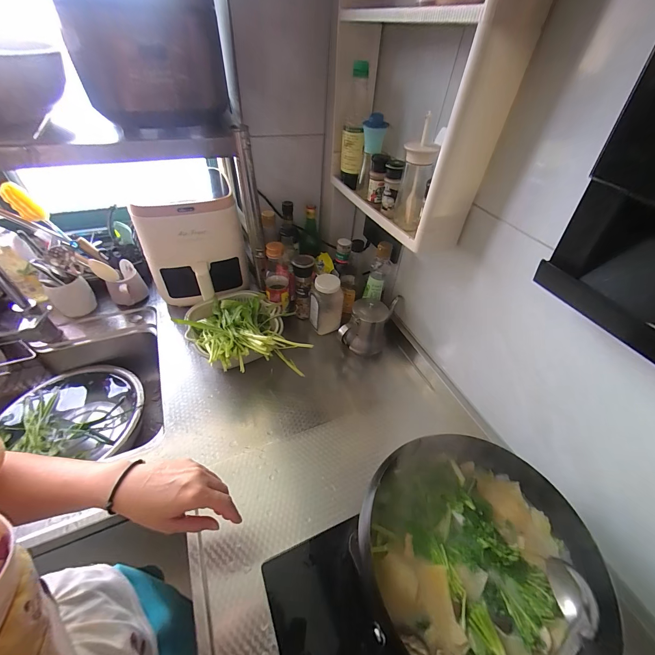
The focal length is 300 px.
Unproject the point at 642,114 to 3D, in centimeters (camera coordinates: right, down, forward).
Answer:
(103.2, -69.8, 97.2)

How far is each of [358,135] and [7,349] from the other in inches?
38.70

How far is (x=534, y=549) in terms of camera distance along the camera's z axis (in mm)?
411

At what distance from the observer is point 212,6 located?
1.590ft

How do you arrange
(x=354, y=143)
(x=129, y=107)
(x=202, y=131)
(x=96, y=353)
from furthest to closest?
1. (x=96, y=353)
2. (x=354, y=143)
3. (x=202, y=131)
4. (x=129, y=107)

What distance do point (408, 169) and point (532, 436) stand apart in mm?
537

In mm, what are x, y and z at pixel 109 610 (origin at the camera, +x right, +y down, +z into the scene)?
(-262, 341, 362)

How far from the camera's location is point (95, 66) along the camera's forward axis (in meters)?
0.46

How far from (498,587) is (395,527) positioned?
14.1 cm

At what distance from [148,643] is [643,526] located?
67.2 cm

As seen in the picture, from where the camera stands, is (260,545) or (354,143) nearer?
(260,545)

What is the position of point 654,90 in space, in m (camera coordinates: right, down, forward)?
(1.004, -0.729, 0.910)

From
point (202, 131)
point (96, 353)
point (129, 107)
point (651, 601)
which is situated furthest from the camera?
point (96, 353)

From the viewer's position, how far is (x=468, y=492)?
1.493ft

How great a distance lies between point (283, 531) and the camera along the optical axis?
0.50 meters

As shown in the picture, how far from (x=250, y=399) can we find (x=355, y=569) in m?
0.37

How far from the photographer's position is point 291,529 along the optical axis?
1.659 ft

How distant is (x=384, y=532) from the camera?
421 mm

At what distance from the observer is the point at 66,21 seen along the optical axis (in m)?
0.42

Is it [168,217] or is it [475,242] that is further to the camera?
[168,217]

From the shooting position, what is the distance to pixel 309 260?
75.7 cm

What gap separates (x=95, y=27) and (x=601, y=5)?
0.65 m

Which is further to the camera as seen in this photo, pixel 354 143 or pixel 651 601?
pixel 354 143
